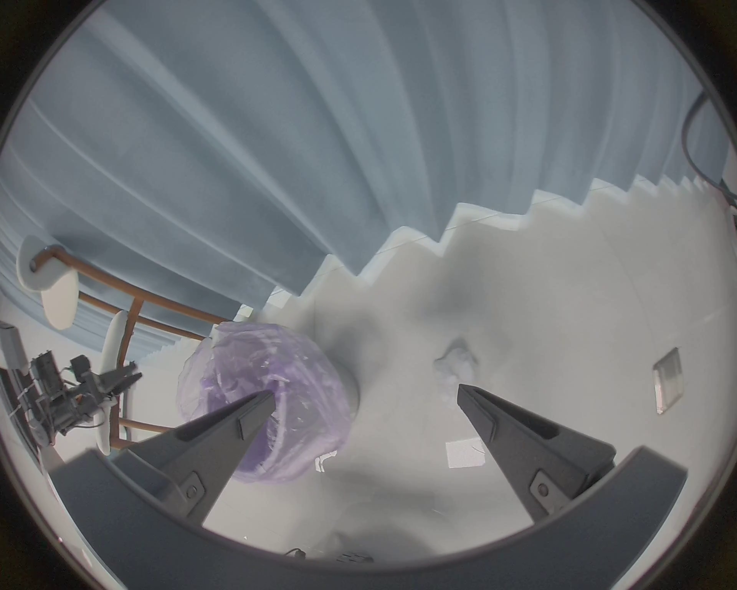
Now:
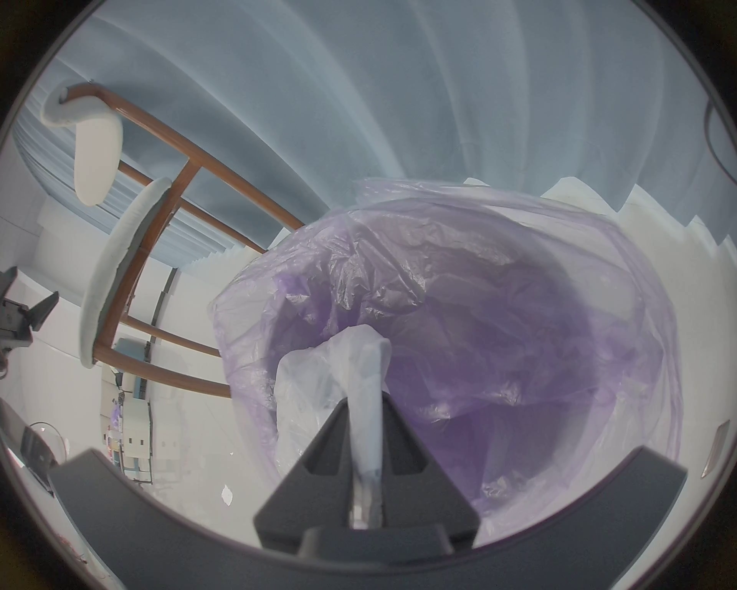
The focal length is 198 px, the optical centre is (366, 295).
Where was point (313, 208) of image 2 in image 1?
[231, 305]
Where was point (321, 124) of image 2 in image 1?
[214, 256]
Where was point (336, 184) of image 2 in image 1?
[238, 289]
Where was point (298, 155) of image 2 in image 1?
[205, 280]
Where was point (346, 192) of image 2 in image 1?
[247, 292]
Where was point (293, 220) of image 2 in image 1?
[218, 319]
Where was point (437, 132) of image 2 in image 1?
[283, 244]
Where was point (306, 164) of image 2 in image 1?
[213, 284]
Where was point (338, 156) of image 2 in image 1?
[232, 271]
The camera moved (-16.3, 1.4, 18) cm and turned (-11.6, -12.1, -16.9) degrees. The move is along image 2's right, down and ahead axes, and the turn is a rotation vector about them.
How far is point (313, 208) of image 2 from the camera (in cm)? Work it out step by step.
In image 1: (231, 305)
Lens distortion: too large to triangulate
Depth ≈ 54.3 cm
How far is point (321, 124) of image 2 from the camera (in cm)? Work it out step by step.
In image 1: (214, 256)
Lens distortion: too large to triangulate
Depth ≈ 28.1 cm
